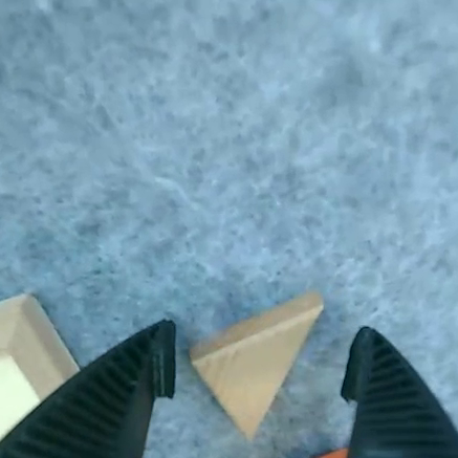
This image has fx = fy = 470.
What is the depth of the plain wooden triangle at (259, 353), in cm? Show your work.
Actual span ≈ 2.0 cm
Endpoints: (220, 332), (289, 369)
Apparent span = √((289 − 220)² + (369 − 332)²) = 78 px
Distance = focal length × actual span / apparent span = 470 × 2.0 / 78 = 12.1 cm
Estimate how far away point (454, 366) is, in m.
0.127
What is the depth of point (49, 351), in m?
0.122
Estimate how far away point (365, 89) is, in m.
0.100
